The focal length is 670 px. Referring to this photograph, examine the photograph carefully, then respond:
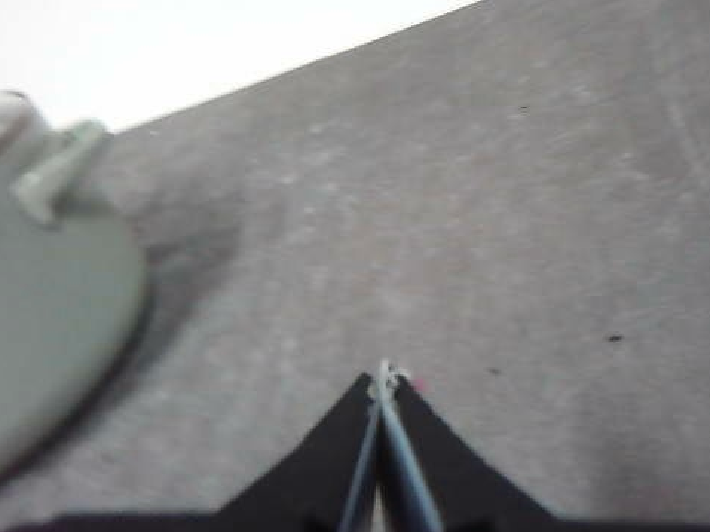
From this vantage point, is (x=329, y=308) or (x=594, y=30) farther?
(x=594, y=30)

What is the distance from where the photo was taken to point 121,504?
313 mm

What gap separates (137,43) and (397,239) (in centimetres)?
49.0

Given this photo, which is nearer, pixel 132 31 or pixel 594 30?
pixel 594 30

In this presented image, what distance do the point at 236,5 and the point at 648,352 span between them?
23.47 inches

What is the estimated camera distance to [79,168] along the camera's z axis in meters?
0.337

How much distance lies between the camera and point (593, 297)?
0.297 m

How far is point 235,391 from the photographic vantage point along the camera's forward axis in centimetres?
34.4

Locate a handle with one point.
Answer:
[57,164]

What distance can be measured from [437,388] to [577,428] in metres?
0.065

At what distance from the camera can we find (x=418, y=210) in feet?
1.359

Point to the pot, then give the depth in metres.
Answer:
[5,306], 0.325 metres

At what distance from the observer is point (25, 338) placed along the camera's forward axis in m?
0.333

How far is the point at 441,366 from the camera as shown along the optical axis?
0.990 ft

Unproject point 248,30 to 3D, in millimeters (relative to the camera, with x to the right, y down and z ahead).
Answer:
(-114, -254, 726)

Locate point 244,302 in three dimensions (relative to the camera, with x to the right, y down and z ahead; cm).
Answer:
(-6.6, 2.2, 40.7)

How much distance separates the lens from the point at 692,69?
42.2 centimetres

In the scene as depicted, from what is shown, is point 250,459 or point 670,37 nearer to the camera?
point 250,459

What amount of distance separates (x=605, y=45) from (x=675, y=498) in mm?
385
